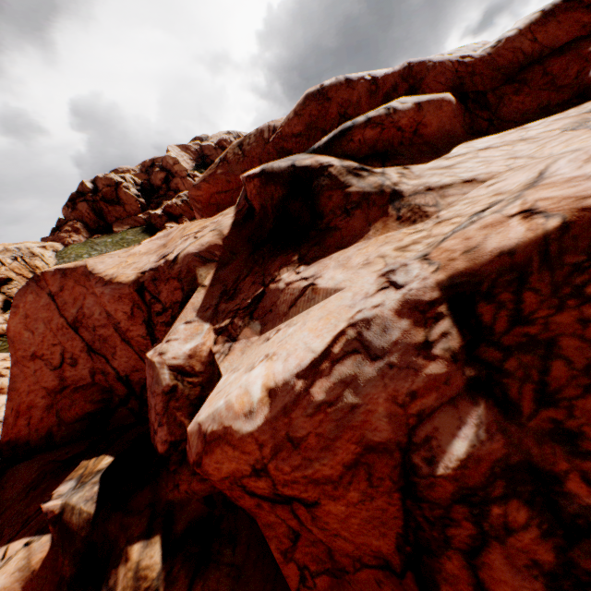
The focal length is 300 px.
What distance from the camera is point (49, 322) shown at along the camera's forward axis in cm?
1945

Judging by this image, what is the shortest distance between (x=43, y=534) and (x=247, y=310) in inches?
500

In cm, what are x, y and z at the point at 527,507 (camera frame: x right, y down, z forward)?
(349, 319, 444)

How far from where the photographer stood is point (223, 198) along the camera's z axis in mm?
23125

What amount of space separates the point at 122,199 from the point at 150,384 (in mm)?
64672

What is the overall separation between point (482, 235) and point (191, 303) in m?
11.1

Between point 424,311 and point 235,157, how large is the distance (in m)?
20.7

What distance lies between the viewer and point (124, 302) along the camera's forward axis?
650 inches

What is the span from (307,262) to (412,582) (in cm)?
908

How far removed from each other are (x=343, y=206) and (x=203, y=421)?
914cm

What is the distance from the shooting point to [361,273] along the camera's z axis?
8.70 metres

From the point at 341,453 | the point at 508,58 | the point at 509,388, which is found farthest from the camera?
the point at 508,58

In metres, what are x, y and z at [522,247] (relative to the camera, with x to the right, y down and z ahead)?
(4.16, -0.89, 5.42)

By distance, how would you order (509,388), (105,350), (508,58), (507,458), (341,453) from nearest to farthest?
1. (507,458)
2. (509,388)
3. (341,453)
4. (508,58)
5. (105,350)

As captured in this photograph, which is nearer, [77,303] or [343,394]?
[343,394]

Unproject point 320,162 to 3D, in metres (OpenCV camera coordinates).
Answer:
(1.18, -6.23, 13.79)

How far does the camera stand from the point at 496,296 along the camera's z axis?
216 inches

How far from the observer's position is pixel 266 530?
23.8 feet

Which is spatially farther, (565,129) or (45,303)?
(45,303)

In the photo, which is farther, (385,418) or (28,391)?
(28,391)

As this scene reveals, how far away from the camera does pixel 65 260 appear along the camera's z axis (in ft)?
170

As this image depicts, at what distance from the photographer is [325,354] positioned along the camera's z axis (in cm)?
631

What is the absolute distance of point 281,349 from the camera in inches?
292
